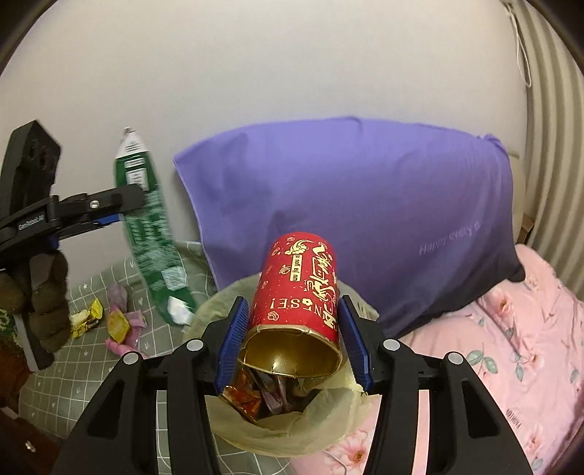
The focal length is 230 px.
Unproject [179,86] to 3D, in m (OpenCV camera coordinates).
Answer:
(-0.212, -0.300, 0.307)

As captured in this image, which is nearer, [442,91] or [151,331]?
[151,331]

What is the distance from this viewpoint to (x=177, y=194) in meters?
0.411

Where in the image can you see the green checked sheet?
[91,365]

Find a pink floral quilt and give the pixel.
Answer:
[511, 347]

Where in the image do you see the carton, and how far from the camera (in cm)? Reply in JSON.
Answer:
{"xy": [150, 227], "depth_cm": 20.6}

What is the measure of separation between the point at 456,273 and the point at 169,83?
79.6cm

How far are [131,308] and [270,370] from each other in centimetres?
41.1

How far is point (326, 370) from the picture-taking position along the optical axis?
11.1cm

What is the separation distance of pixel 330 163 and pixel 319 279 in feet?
0.934

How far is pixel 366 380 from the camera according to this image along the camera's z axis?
0.207 feet

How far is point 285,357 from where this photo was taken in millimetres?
125

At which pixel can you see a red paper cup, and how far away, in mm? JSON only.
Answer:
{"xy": [298, 303], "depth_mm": 102}

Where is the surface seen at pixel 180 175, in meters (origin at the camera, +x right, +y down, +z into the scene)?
(-0.200, -0.126, 0.356)

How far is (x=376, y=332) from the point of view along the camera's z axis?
0.086m

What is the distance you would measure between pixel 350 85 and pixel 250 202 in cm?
35.7

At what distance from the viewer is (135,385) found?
0.049 m

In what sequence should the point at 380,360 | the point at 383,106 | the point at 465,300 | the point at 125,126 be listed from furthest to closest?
1. the point at 465,300
2. the point at 383,106
3. the point at 125,126
4. the point at 380,360

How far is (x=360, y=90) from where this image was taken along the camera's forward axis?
414 mm

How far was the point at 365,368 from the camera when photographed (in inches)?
2.67

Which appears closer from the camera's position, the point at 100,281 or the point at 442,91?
the point at 100,281

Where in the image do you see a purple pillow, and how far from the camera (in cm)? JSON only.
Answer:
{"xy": [365, 205], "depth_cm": 38.3}
